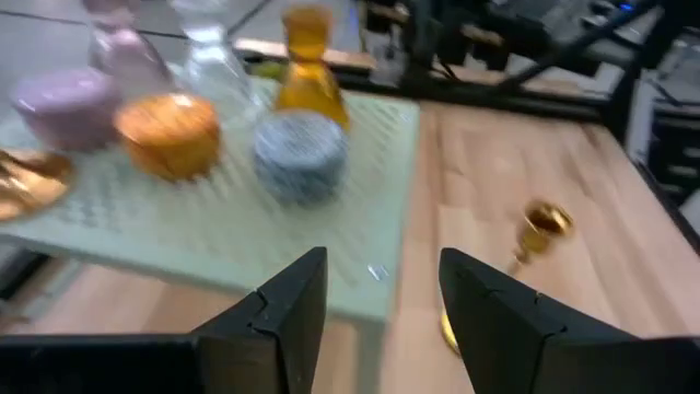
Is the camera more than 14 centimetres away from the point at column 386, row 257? yep
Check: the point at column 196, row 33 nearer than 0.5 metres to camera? yep
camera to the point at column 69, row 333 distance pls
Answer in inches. 12.6 inches
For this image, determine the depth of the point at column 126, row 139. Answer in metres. 0.234 metres
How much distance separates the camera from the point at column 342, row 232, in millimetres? 231 millimetres
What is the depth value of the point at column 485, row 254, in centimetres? 42.4 centimetres
